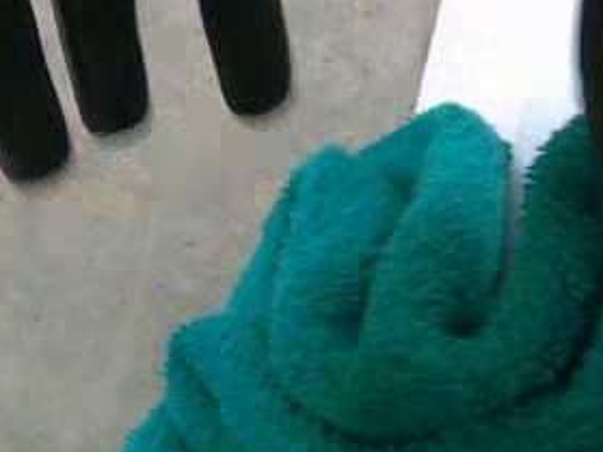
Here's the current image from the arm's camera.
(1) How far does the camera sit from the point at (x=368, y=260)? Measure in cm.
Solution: approx. 21.6 centimetres
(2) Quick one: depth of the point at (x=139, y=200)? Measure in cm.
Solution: approx. 44.9 centimetres
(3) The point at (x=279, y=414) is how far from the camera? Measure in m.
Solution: approx. 0.184 metres
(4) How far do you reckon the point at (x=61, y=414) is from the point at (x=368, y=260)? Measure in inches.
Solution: approx. 10.0 inches
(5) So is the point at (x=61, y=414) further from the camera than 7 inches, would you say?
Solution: yes
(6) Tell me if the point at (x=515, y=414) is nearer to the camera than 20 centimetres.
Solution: yes
